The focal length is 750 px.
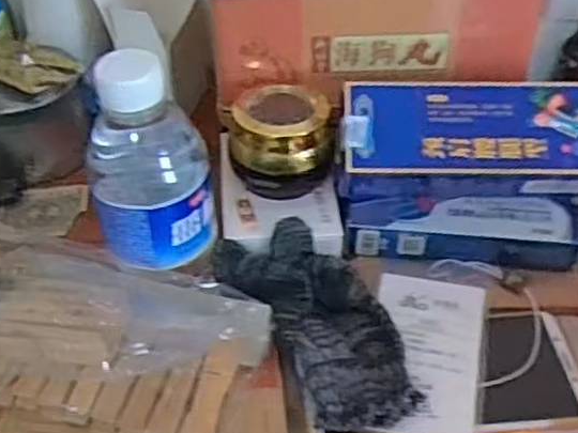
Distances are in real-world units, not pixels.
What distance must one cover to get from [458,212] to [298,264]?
0.341ft

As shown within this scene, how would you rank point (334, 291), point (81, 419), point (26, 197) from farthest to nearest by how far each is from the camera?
point (26, 197) > point (334, 291) > point (81, 419)

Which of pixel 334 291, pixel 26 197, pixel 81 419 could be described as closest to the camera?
pixel 81 419

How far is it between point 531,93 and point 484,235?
90 millimetres

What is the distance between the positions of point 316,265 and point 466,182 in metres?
0.104

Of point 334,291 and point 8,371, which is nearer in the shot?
point 8,371

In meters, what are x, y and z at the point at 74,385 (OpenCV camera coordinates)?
(-0.106, 0.084, 0.366)

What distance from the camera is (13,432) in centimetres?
36.6

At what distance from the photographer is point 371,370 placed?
1.285 ft

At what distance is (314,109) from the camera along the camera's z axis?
45.3 centimetres

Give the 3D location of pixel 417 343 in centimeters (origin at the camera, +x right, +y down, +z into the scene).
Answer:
(7.2, 7.1, 41.8)

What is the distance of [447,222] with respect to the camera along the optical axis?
45.6 centimetres

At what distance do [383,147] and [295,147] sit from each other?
55 millimetres

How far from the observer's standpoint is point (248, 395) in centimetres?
37.2

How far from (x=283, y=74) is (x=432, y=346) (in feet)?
0.642

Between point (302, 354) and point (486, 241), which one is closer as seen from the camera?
point (302, 354)

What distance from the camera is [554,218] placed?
0.462m

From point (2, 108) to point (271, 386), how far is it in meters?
0.253

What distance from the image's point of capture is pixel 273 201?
1.533 ft

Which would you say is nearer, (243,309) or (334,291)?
(243,309)

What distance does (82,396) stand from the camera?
0.366m

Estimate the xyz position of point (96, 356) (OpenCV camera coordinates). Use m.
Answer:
(-0.096, 0.070, 0.370)

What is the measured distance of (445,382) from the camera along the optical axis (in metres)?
0.403
